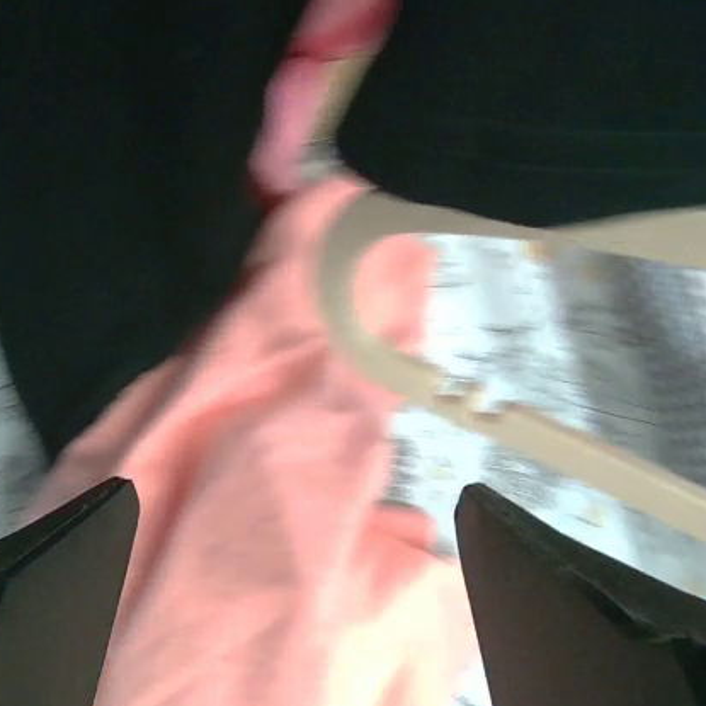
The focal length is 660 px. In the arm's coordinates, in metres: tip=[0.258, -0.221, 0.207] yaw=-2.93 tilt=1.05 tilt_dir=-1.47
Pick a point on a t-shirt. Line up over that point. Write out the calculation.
T-shirt: pixel (250, 541)
Going straight down, the gripper lands at: (237, 510)
Error right in the image ≈ 0.006 m
Error up in the image ≈ -0.012 m
Image right, in the arm's axes = (cos(yaw), sin(yaw)) = (cos(-2.93), sin(-2.93)) = (-0.978, -0.210)
Image up, in the arm's axes = (-sin(yaw), cos(yaw)) = (0.210, -0.978)
Move = error right × image right + error up × image up = 0.006 × (-0.978, -0.210) + (-0.012) × (0.210, -0.978) = (-0.008, 0.010) m
New position = tip + move = (0.258, -0.221) + (-0.008, 0.010) = (0.250, -0.211) m
Distance to move = √((-0.008)² + 0.010²) = 0.013 m
Lined up before the move (within 0.02 m)? 0.013 < 0.02, so yes
